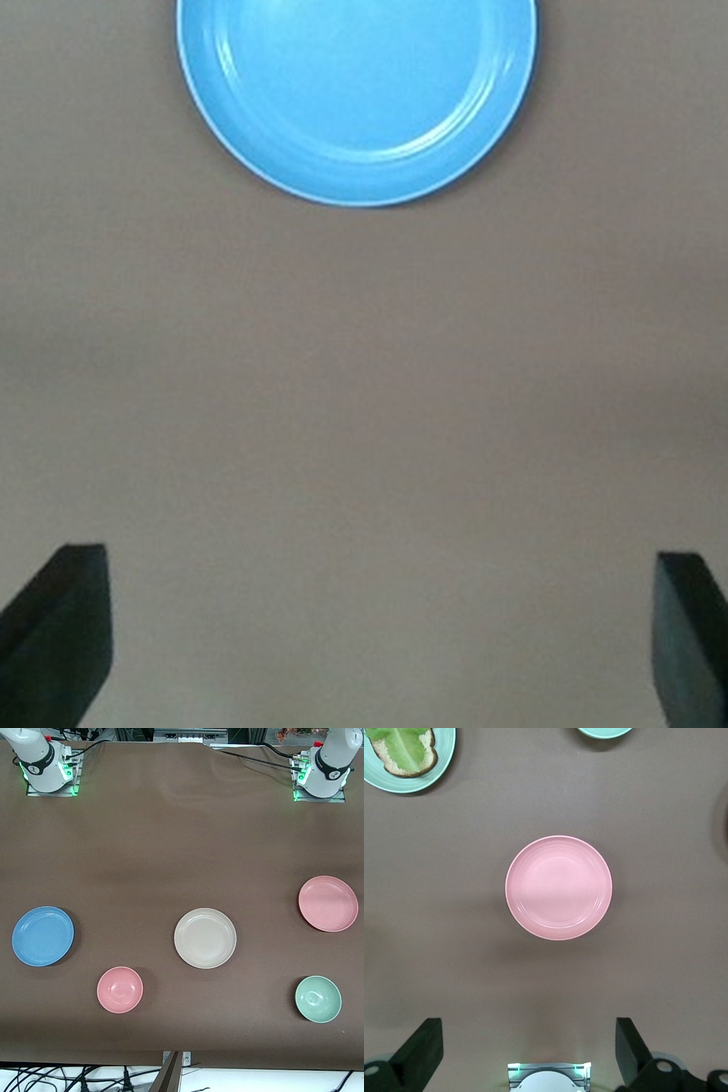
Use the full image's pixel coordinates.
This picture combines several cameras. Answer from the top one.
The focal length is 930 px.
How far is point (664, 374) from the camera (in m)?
0.572
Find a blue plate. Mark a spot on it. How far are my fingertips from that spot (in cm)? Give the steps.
Where the fingertips would meet: pixel (390, 573), depth ≈ 16.4 cm
Blue plate: pixel (360, 23), depth ≈ 52.7 cm
Forward = object depth - fingertip depth = 52.7 - 16.4 = 36.3 cm
Right of the fingertips ≈ -4.1 cm
Down from the fingertips ≈ -18.1 cm
Distance = √(forward² + right² + down²) = √(36.3² + (-4.1)² + (-18.1)²) = 40.8 cm
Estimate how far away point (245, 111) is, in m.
0.536
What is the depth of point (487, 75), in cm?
52.8
